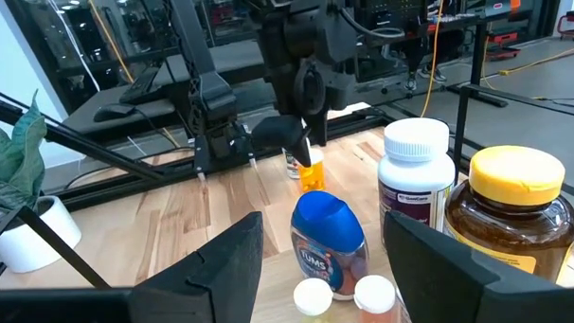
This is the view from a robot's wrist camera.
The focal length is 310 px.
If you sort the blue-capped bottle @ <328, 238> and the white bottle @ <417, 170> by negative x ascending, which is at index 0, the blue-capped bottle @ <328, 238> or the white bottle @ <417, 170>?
the white bottle

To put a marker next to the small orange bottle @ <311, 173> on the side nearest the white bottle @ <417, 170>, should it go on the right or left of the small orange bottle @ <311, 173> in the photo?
right

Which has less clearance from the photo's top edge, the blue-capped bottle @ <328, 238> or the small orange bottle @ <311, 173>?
the small orange bottle

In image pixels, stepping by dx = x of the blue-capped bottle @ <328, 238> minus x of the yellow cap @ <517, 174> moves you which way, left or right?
left

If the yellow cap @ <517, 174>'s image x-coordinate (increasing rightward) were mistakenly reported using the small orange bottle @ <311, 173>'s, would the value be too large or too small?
too small

